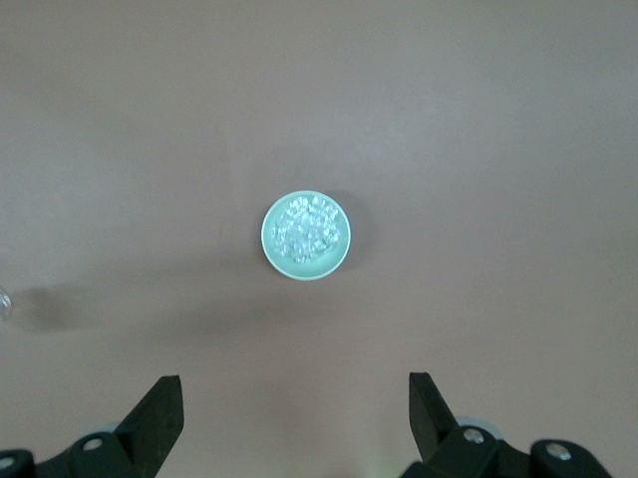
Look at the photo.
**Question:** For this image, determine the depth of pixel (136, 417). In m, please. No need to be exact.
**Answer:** 0.12 meters

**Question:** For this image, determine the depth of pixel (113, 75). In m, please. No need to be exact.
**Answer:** 0.60 meters

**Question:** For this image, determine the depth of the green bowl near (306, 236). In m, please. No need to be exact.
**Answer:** 0.60 meters

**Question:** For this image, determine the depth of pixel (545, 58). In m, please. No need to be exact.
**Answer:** 0.59 meters

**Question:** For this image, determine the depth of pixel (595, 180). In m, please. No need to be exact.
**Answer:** 0.61 meters

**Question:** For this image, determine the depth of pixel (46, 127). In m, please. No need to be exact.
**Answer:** 0.61 meters

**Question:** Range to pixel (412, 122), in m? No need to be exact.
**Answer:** 0.60 meters

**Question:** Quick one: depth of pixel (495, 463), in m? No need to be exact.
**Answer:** 0.10 meters

